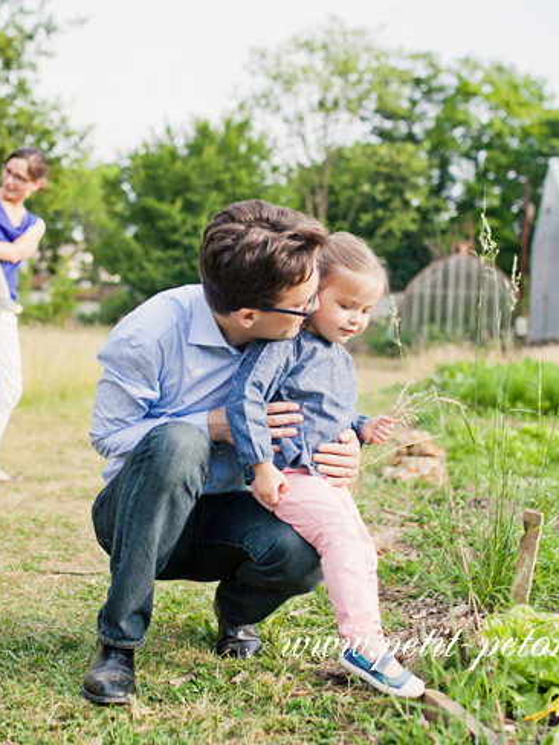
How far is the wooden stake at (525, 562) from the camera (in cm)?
202.3
